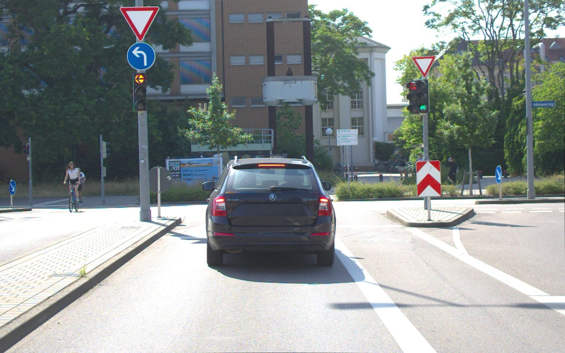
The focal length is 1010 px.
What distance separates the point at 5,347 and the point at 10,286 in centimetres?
319

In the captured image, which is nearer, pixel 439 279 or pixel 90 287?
pixel 90 287

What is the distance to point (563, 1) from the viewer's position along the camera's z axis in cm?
7337

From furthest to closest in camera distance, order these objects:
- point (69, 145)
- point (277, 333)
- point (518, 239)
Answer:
point (69, 145)
point (518, 239)
point (277, 333)

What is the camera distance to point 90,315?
944 centimetres

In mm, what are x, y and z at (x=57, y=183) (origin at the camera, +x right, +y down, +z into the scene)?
(-13589, 623, 61470)

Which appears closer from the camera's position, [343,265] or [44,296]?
[44,296]

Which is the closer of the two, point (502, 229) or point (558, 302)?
point (558, 302)

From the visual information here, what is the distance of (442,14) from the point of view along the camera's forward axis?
7557 centimetres

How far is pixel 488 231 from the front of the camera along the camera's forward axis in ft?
64.3

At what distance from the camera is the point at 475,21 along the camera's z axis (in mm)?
79548

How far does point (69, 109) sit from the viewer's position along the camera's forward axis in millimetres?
58586

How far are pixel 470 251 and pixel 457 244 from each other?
3.83 feet

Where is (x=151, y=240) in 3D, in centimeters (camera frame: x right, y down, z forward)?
(-210, 109, 1638)

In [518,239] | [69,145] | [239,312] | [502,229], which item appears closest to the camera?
[239,312]

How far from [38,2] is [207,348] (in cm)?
5426

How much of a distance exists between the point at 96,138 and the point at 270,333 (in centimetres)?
5340

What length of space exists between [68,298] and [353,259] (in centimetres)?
579

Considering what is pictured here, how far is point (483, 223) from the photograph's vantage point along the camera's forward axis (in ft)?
72.2

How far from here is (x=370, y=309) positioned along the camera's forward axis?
9971 mm

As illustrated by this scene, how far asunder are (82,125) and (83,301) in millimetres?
49459

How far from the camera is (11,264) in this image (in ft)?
45.9

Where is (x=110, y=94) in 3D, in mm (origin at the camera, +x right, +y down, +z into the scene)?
(-10326, -4733, 61181)
